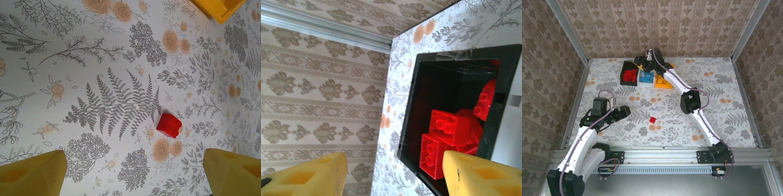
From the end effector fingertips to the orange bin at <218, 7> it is 14 in.
